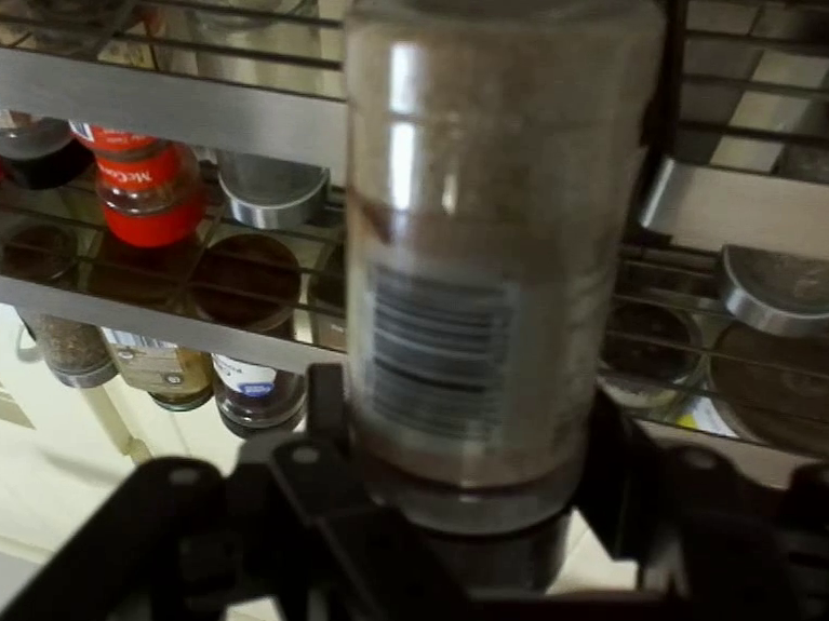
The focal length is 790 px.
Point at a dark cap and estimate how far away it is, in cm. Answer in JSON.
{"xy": [511, 562], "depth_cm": 13.4}
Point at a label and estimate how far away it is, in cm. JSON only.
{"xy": [435, 355], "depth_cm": 12.2}
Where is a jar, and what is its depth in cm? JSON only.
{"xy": [490, 220], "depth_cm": 11.0}
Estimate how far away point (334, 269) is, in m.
0.35
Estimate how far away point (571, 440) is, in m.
0.13
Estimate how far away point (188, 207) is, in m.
0.33
